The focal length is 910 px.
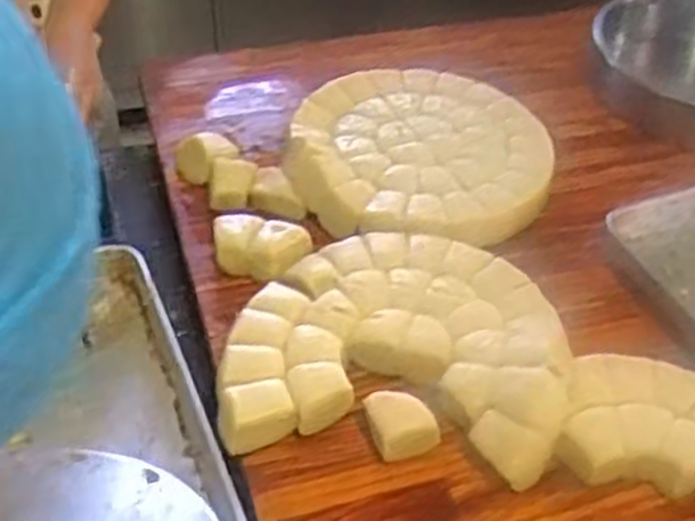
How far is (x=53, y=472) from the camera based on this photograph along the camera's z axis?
72.4cm

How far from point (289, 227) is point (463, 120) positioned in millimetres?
294

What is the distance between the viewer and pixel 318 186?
1.018 metres

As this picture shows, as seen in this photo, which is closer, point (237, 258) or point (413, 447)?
point (413, 447)

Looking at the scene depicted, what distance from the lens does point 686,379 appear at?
2.738 feet

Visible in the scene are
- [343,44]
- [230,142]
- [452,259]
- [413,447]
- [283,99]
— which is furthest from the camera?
[343,44]

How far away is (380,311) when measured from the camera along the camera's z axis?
2.831 feet

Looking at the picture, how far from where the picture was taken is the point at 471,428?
2.607 feet

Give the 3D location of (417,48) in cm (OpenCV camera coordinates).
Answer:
(10.6, -31.7, 135.4)

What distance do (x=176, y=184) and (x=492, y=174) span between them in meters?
0.372

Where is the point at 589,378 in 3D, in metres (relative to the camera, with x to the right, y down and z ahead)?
(0.221, 0.108, 0.822)

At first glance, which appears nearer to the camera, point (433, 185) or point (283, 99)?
point (433, 185)

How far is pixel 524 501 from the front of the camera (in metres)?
0.781

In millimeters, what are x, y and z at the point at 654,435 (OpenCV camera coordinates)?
(263, 150, 768)

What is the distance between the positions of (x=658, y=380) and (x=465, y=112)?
1.483 feet

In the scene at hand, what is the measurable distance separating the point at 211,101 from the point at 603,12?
57.4 cm

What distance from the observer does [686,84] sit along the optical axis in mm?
1415

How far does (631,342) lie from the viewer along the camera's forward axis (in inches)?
36.71

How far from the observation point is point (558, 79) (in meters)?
1.323

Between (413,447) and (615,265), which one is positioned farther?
(615,265)

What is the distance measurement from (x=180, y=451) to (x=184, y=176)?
1.197ft

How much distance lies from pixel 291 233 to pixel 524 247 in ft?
0.899

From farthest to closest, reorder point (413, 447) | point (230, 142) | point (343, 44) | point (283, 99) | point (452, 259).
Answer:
point (343, 44) → point (283, 99) → point (230, 142) → point (452, 259) → point (413, 447)
